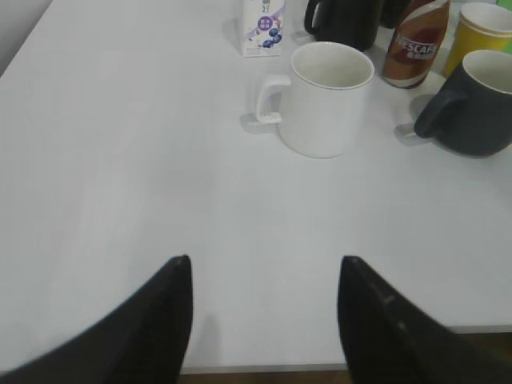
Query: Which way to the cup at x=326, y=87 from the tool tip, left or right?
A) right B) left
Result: A
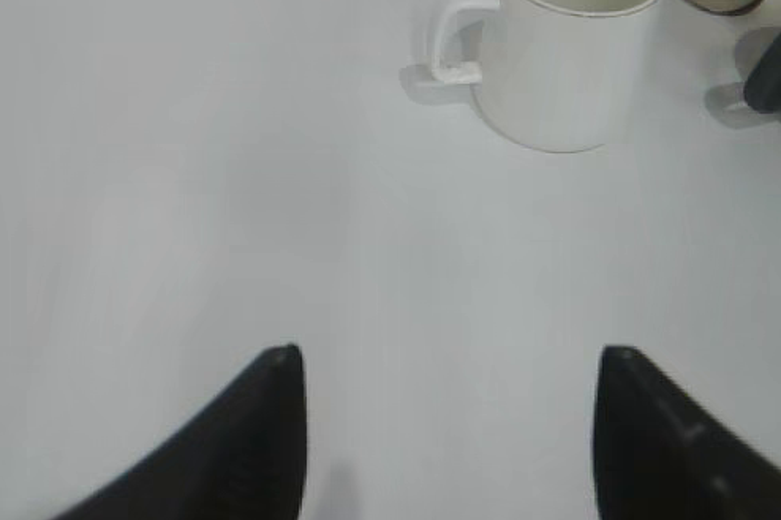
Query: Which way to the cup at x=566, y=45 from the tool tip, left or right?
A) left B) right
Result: B
